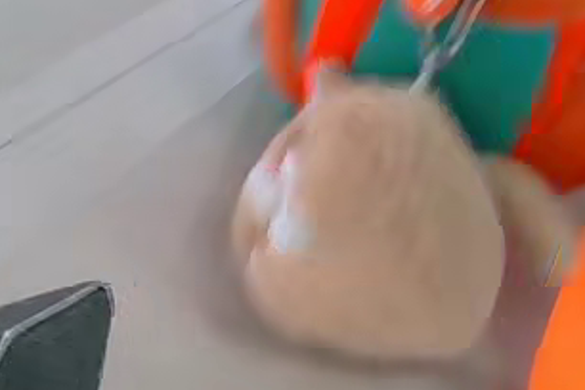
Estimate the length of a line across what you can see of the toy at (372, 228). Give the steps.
Physical size: about 7.5 cm
Endpoints: (268, 146), (488, 320)
Size in the image = sqrt((488 - 268)^2 + (320 - 146)^2) = 280 px
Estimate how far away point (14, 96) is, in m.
0.276
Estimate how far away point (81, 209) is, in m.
0.242
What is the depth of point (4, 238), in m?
0.226
